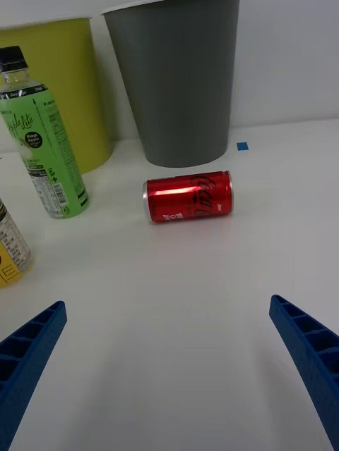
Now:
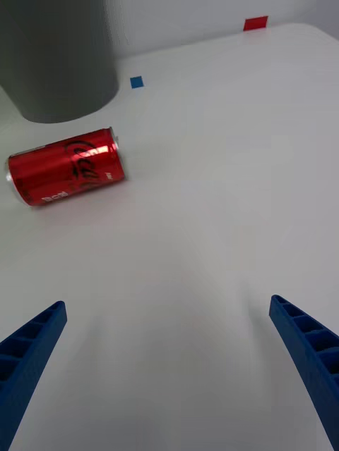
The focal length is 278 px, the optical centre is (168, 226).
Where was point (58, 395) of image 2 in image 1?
[161, 362]
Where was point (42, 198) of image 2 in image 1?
[164, 215]
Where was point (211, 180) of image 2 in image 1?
[308, 226]
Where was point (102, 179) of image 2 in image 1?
[213, 209]
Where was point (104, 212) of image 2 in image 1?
[210, 236]
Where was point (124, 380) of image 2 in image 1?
[219, 364]
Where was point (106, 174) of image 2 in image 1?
[218, 206]
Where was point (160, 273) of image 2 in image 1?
[257, 289]
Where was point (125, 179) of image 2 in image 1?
[230, 213]
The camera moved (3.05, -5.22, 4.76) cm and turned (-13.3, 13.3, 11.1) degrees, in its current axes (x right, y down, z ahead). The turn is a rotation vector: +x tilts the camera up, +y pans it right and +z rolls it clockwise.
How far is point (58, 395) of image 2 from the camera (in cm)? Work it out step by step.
Same point in image 1: (161, 362)
Lens distortion: too large to triangulate
Depth by eye ~ 17.7 cm
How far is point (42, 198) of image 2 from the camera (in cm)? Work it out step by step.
Same point in image 1: (164, 215)
Lens distortion: small
Corrected for the turn = (164, 215) rotated by (13.3, -13.3, -11.1) degrees = (88, 155)
Shift in x = 88 - 42 = 46 px
Pixels from centre = 88 - 168 = -80 px
Depth = (focal length * move right - pixels from centre * move ahead) / shift = (278 * 3.05 - (-80) * 4.76) / 46 = (847.9 - (-380.8)) / 46 = 1228.7 / 46 = 26.7 cm
